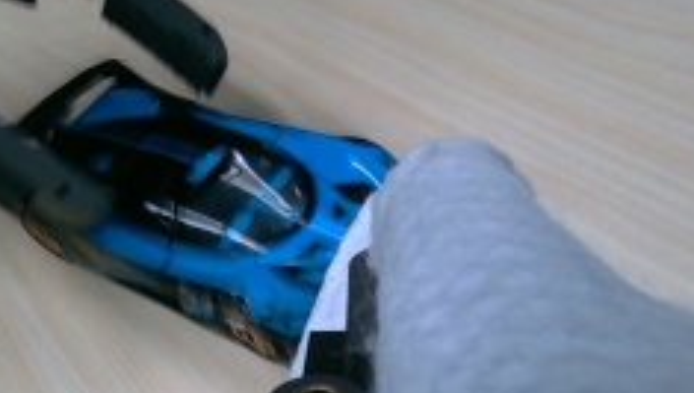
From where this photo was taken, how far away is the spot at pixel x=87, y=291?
0.210 metres
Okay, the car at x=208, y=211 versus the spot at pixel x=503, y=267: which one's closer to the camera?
The spot at pixel x=503, y=267
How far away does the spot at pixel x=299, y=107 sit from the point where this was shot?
0.250 metres
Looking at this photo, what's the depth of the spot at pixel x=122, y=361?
0.188 metres
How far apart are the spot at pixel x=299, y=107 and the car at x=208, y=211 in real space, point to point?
0.077 metres
